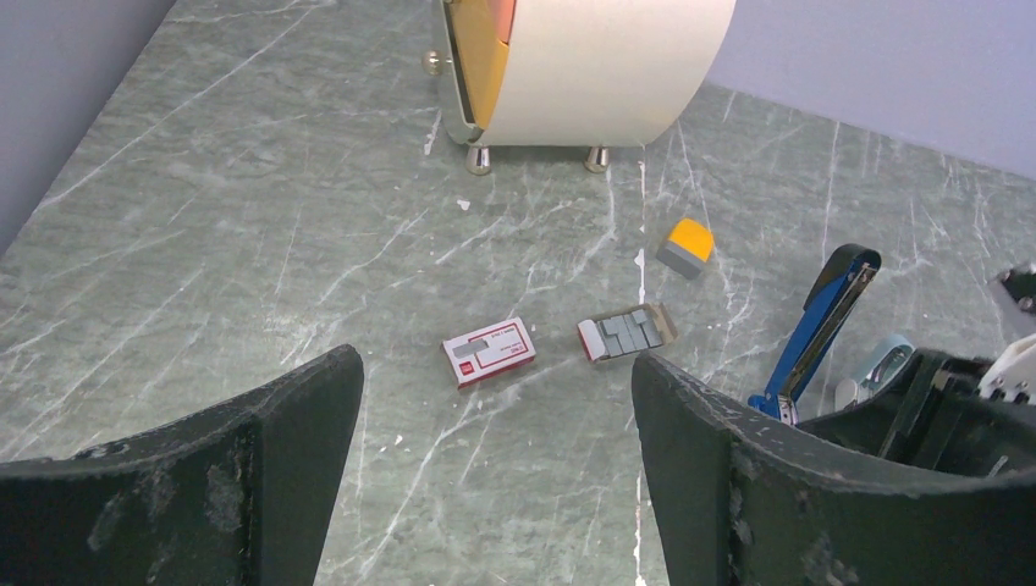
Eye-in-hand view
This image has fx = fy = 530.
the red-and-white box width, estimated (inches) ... 1.5
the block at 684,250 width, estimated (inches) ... 1.7
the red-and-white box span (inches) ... 2.6
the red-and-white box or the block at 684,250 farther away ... block
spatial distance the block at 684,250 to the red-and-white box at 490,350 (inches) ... 8.6
